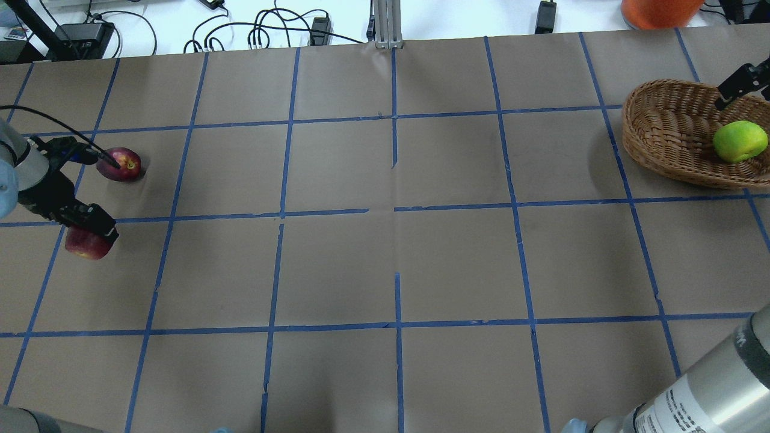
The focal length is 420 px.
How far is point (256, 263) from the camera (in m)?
0.852
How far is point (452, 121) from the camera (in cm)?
96.8
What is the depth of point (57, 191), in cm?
65.9
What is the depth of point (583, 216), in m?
0.857
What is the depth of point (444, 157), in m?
0.933
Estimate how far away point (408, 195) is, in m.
0.899
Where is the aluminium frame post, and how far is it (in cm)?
(387, 13), 97.2 cm
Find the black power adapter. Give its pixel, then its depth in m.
(74, 41), 1.226 m
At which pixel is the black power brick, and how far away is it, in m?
(546, 15), 1.155 m
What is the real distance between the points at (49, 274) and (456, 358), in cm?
84.6
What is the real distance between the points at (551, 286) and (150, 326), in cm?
77.8
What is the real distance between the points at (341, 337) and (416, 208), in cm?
30.1
